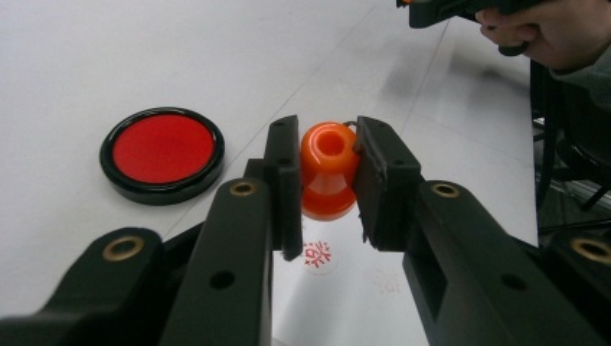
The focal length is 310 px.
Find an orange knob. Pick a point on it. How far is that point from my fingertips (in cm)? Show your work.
Where the fingertips would meet: at (319, 159), depth ~ 10.8 cm
Orange knob: at (329, 159), depth ~ 9.9 cm
Forward = object depth - fingertip depth = 9.9 - 10.8 = -0.9 cm
Right of the fingertips ~ 0.3 cm
Down from the fingertips ~ 0.0 cm
Distance = sqrt(forward**2 + right**2 + down**2) = sqrt((-0.9)**2 + 0.3**2 + 0.0**2) = 0.9 cm
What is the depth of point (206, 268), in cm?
5.2
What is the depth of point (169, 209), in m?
0.17
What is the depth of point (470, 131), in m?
0.27
